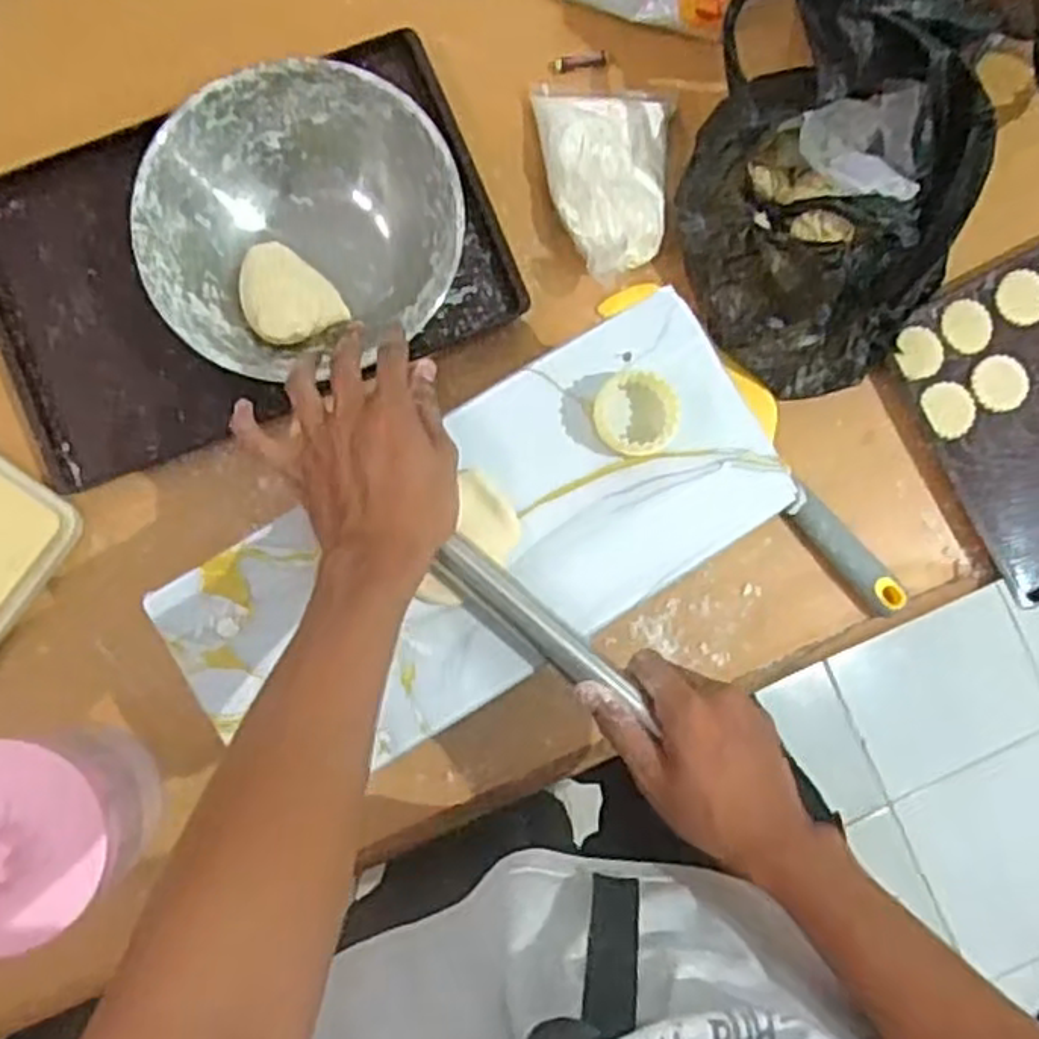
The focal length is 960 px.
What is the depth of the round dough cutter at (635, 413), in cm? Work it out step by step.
Edge pixels: (591, 414), (680, 414)
Physical size parallel to the image plane: about 5.4 cm
Size in pixels = 680 - 591 = 89 px
Distance = focal length * physical size / size in pixels = 960 * 5.4 / 89 = 58.2 cm
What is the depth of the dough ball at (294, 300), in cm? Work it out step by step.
Edge pixels: (257, 243), (312, 341)
Physical size parallel to the image plane: about 8.2 cm
Size in pixels = sqrt((312 - 257)^2 + (341 - 243)^2) = 112 px
Distance = focal length * physical size / size in pixels = 960 * 8.2 / 112 = 70.3 cm
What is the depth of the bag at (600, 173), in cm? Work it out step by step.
Edge pixels: (600, 94), (601, 282)
Physical size parallel to the image plane: about 14.1 cm
Size in pixels = sqrt((601 - 600)^2 + (282 - 94)^2) = 188 px
Distance = focal length * physical size / size in pixels = 960 * 14.1 / 188 = 72.0 cm
